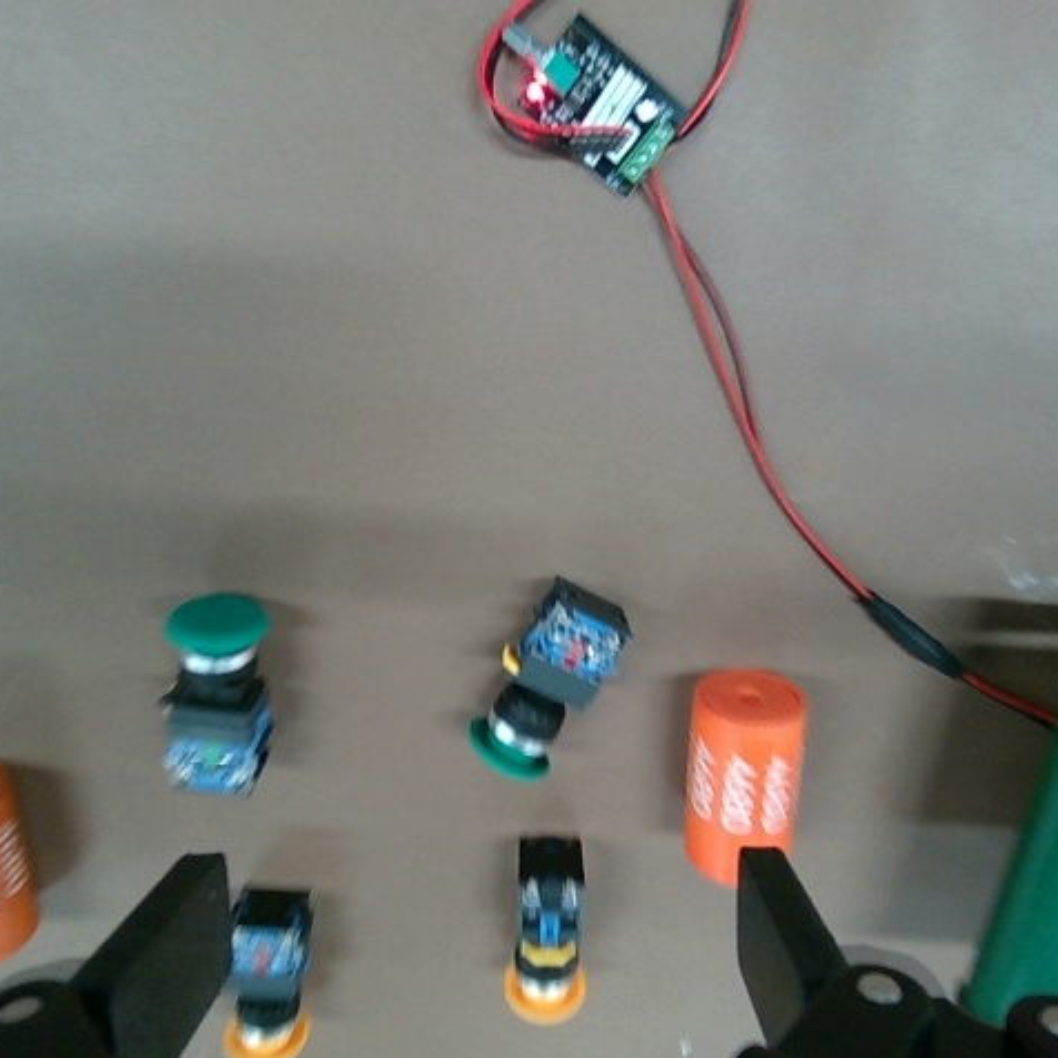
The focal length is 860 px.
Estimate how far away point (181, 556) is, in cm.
34.9
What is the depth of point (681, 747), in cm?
39.0
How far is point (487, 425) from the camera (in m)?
0.333
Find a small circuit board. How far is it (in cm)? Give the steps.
Location: (603, 87)
Opposite edges: (544, 55), (658, 158)
Apparent size = √((658 − 544)² + (158 − 55)²) = 154 px
Physical size ≈ 5.0 cm
Depth = focal length × physical size ÷ apparent size = 860 × 5.0 ÷ 154 = 27.9 cm
